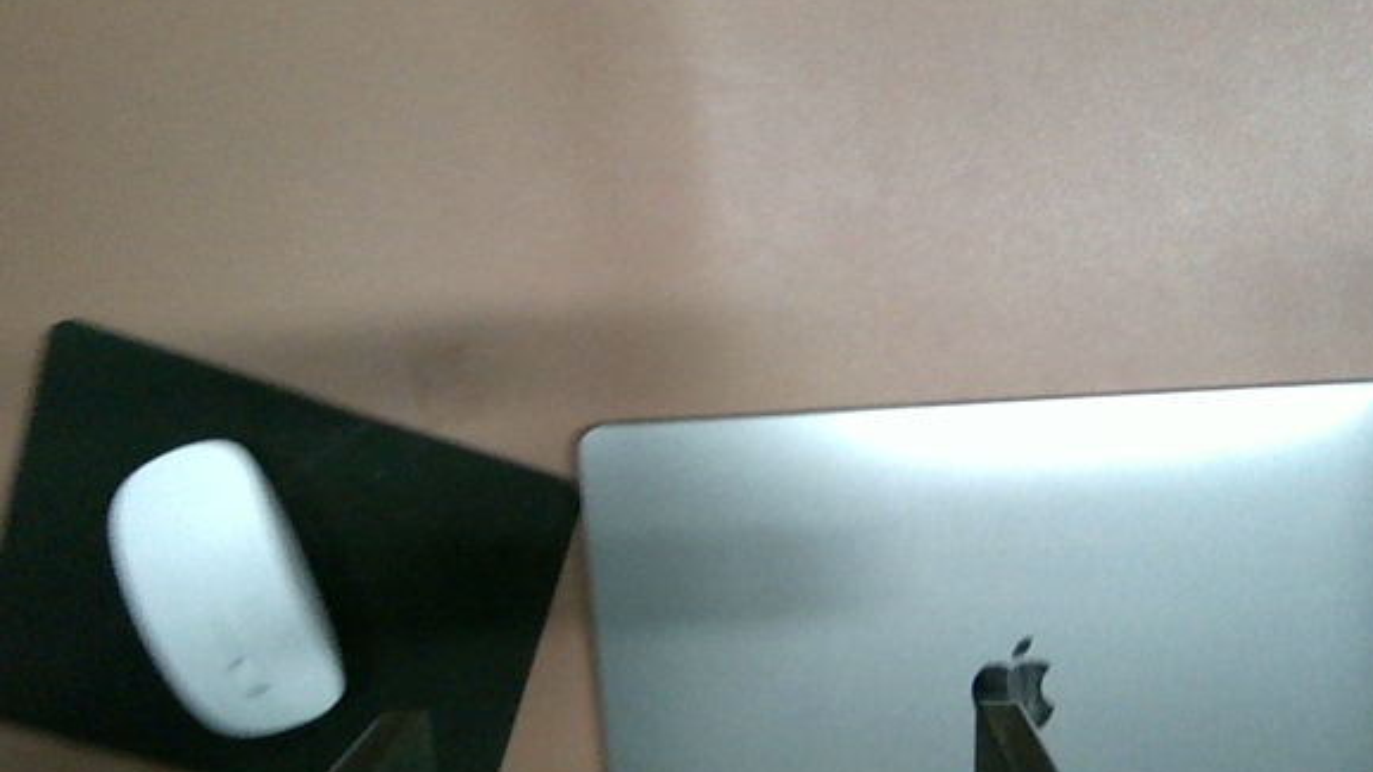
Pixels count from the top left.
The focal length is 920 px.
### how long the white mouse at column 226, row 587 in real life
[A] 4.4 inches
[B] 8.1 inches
A

